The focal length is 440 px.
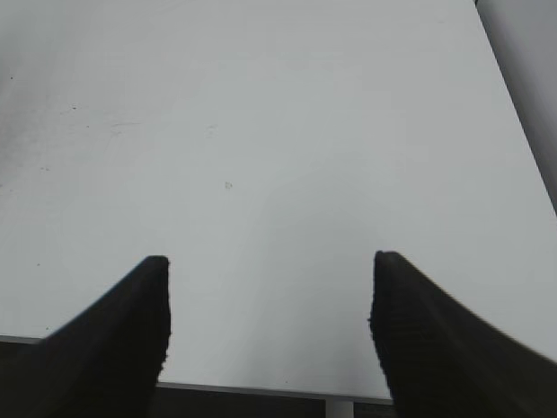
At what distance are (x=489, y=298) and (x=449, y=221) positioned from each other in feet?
0.252

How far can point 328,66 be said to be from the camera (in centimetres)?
54.0

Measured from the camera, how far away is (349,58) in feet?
1.802

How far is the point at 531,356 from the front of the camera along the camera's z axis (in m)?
0.073

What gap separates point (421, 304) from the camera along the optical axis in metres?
0.091

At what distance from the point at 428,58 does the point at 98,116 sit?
40.1 centimetres

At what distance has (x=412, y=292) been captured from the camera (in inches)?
3.74

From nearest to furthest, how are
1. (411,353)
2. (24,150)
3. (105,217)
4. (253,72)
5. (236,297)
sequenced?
(411,353), (236,297), (105,217), (24,150), (253,72)

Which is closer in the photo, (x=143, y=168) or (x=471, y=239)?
(x=471, y=239)

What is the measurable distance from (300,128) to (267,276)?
179 millimetres

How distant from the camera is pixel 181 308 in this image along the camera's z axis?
0.359 metres

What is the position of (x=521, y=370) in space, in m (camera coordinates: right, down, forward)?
(0.037, 0.025, 0.069)

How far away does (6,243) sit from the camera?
390 millimetres

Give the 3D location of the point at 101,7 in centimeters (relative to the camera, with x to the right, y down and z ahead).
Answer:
(-24.3, -27.7, 60.3)

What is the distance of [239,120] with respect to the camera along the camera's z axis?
19.04 inches

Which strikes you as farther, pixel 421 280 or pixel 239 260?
pixel 239 260

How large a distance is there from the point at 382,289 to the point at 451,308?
2.4 centimetres

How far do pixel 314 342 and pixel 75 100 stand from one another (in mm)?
375

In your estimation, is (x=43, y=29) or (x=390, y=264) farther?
(x=43, y=29)

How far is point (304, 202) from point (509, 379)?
1.168ft

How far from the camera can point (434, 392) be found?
83 millimetres

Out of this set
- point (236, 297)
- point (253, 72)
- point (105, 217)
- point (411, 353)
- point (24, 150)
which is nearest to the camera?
point (411, 353)

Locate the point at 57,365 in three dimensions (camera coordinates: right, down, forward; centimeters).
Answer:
(-3.5, 2.5, 7.2)
